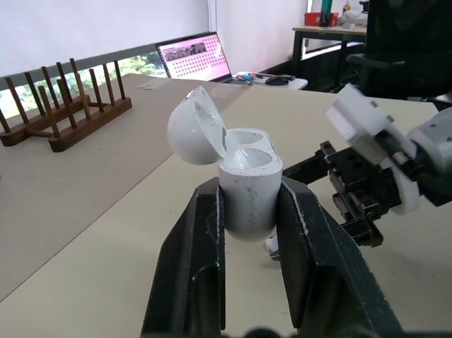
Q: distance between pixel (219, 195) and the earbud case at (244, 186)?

around 0.8 cm

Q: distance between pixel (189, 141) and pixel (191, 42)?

around 113.7 cm

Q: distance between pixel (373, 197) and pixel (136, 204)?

around 22.6 cm

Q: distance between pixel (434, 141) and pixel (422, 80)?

around 114.0 cm

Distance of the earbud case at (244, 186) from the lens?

around 8.1 cm

